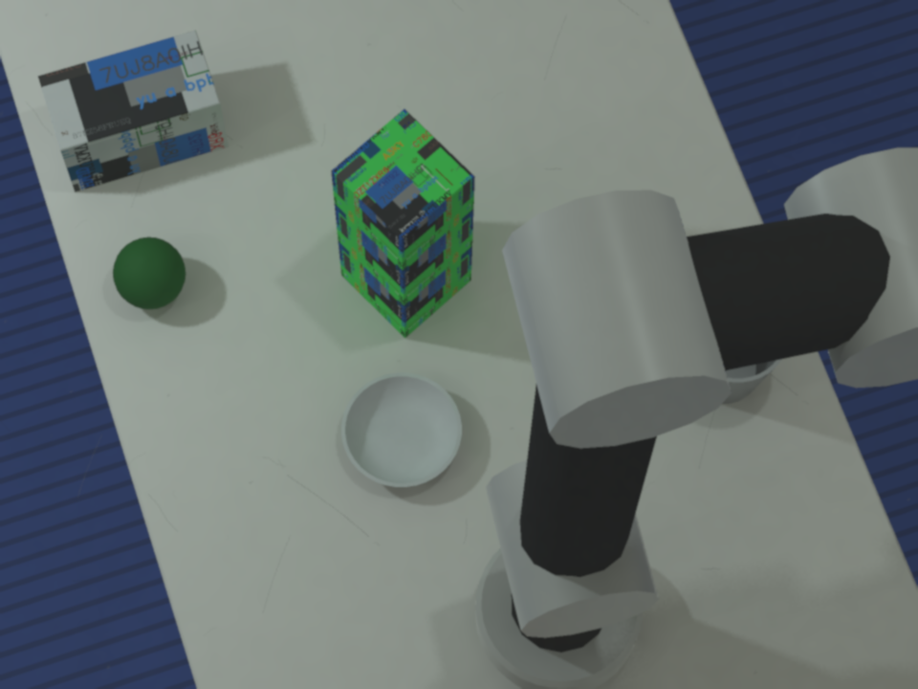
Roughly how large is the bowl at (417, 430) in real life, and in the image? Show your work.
Physical span: about 9.0 cm
Opposite edges: (341, 430), (461, 430)
Span in the image = 461 - 341 = 120 px
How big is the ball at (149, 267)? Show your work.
Physical span: about 5.4 cm
Opposite edges: (149, 237), (149, 309)
Span in the image = 309 - 237 = 72 px
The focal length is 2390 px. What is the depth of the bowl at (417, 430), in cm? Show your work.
Distance = focal length * physical span / span in the image = 2390 * 9.0 / 120 = 179.2 cm
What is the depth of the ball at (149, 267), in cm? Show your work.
Distance = focal length * physical span / span in the image = 2390 * 5.4 / 72 = 179.2 cm
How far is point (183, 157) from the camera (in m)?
1.885
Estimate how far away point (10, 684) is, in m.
2.389
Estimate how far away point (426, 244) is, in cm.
170.7
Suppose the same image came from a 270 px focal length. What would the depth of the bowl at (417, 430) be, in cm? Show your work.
Distance = focal length * physical span / span in the image = 270 * 9.0 / 120 = 20.2 cm
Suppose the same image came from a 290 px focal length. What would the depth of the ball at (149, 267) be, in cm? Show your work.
Distance = focal length * physical span / span in the image = 290 * 5.4 / 72 = 21.8 cm
